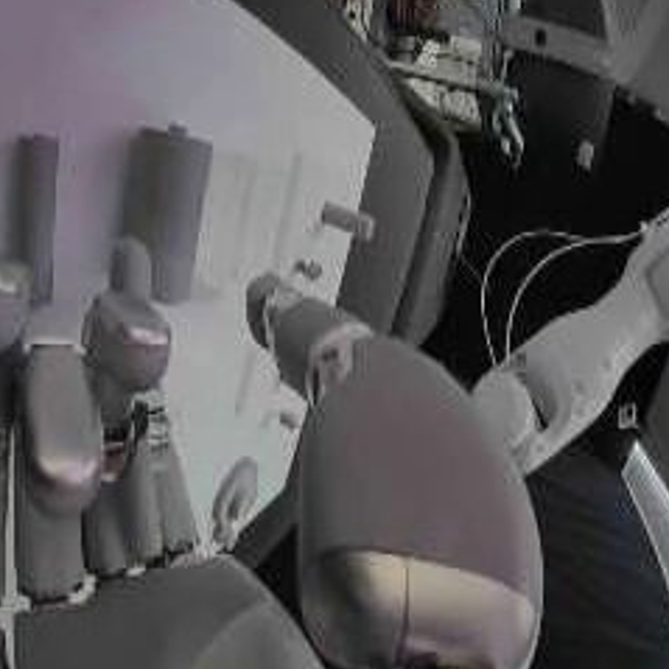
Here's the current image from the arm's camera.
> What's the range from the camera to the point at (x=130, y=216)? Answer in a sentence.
In this image, the depth of the point at (x=130, y=216) is roughly 0.148 m.
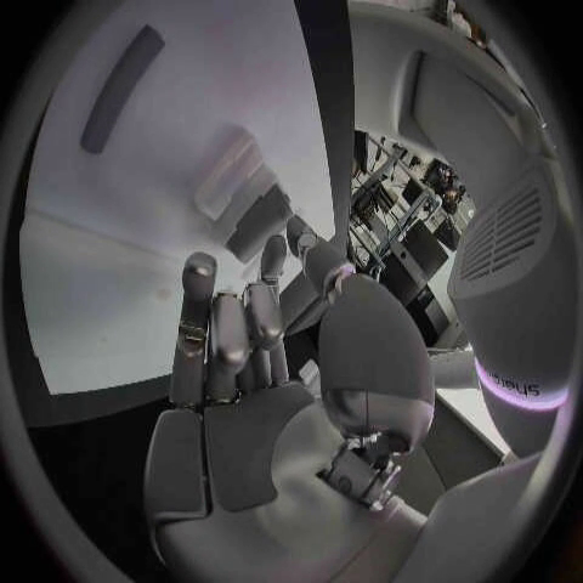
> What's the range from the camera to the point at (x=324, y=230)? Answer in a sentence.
In this image, the depth of the point at (x=324, y=230) is roughly 0.288 m.
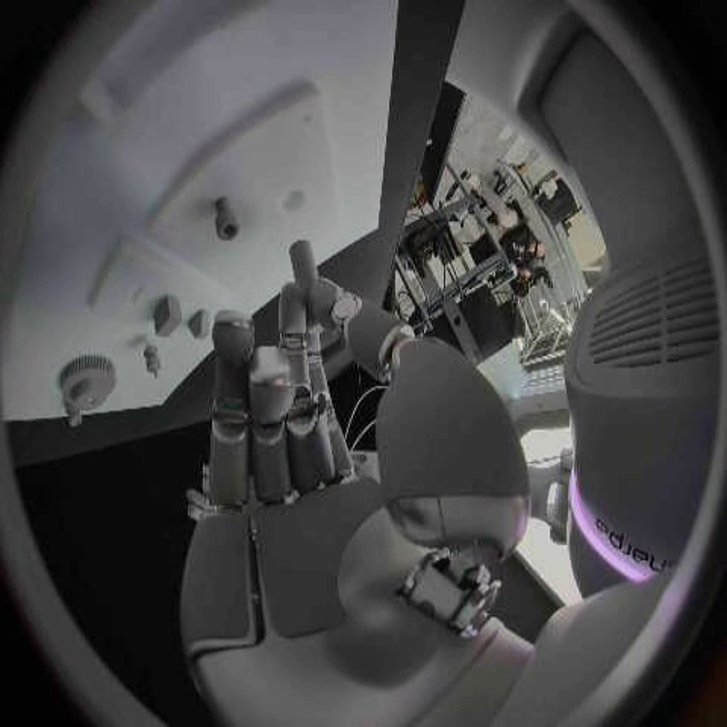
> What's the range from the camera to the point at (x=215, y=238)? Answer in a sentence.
In this image, the depth of the point at (x=215, y=238) is roughly 0.109 m.
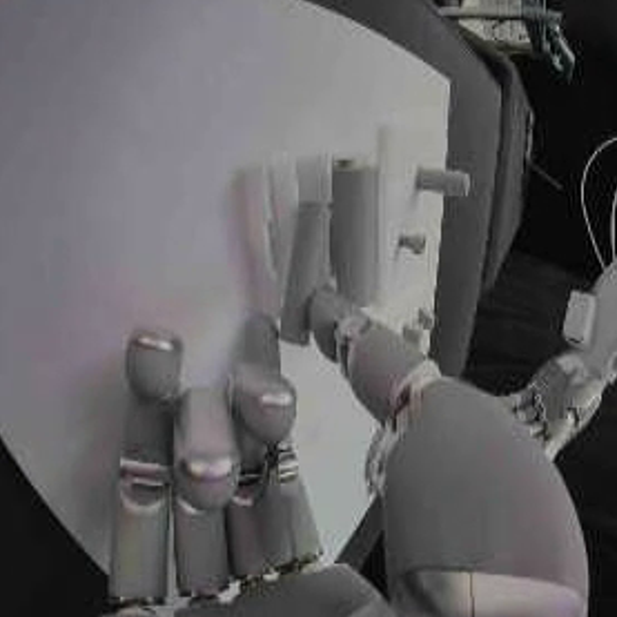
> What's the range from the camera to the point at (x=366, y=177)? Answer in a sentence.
In this image, the depth of the point at (x=366, y=177) is roughly 0.134 m.
